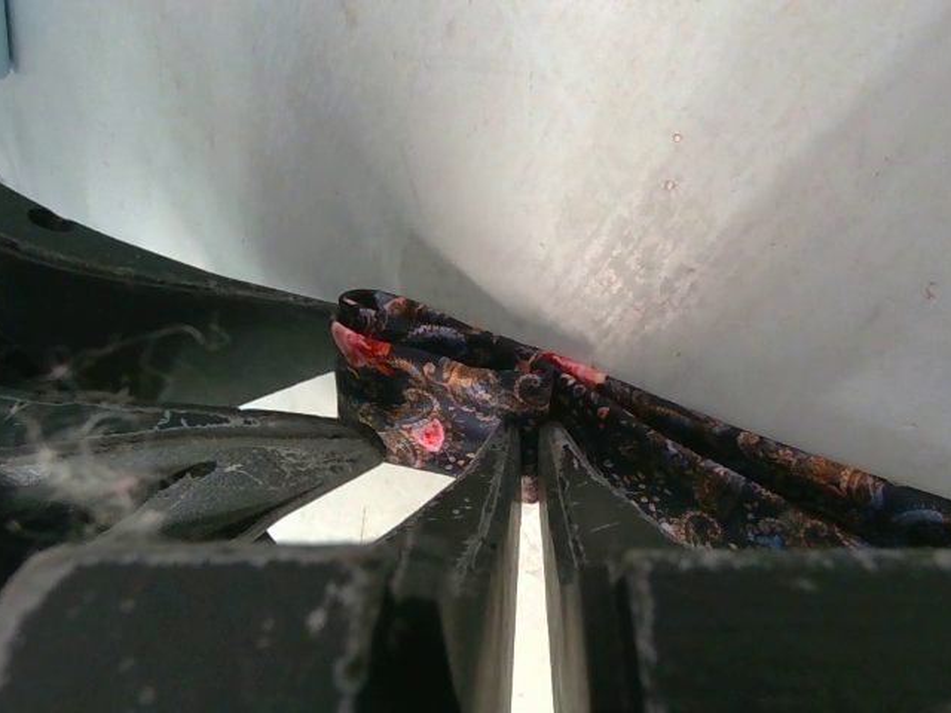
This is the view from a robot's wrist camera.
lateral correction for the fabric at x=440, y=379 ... left
